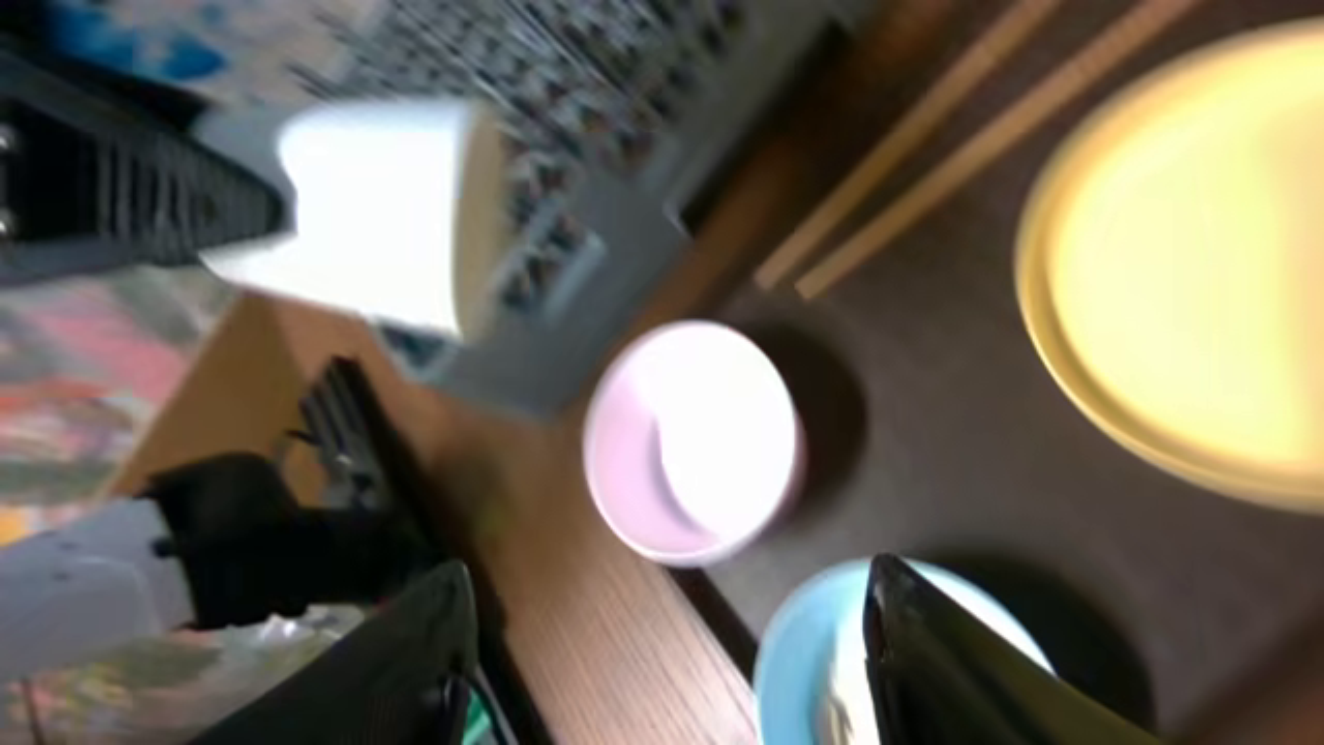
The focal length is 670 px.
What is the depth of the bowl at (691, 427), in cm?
34.8
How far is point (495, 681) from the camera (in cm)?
42.5
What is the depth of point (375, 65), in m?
0.66
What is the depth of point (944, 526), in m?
0.31
